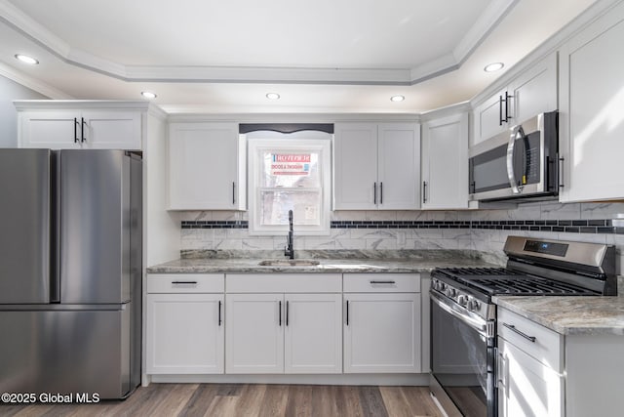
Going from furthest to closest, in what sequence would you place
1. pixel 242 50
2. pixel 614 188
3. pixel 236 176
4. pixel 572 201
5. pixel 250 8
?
pixel 236 176
pixel 242 50
pixel 250 8
pixel 572 201
pixel 614 188

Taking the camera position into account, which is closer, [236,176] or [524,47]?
[524,47]

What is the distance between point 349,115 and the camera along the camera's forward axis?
2.80m

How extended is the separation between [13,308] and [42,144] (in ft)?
4.07

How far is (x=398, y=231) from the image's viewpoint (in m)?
3.09

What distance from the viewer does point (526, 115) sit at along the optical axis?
72.8 inches

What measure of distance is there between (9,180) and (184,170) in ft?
3.80

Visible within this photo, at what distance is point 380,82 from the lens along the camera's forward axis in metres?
2.64

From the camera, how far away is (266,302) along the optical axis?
2459mm

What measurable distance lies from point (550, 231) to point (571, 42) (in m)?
1.16

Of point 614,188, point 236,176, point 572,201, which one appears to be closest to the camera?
point 614,188

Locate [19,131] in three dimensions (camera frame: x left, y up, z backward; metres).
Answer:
(2.29, 0.61, -2.48)

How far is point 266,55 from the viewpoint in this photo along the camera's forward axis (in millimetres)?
2416

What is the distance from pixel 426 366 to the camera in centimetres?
243

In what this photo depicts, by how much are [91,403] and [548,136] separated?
3.32 metres

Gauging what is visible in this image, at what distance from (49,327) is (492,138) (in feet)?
10.9

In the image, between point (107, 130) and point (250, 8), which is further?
point (107, 130)

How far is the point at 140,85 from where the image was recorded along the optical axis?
2693 millimetres

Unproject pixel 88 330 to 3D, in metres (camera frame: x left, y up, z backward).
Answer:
(1.58, -0.86, -2.22)

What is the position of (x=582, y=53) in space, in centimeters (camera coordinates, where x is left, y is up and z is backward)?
(-126, 72, -147)

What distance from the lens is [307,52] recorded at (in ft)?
7.81

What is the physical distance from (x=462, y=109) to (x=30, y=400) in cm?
386

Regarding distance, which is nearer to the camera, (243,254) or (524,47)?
(524,47)
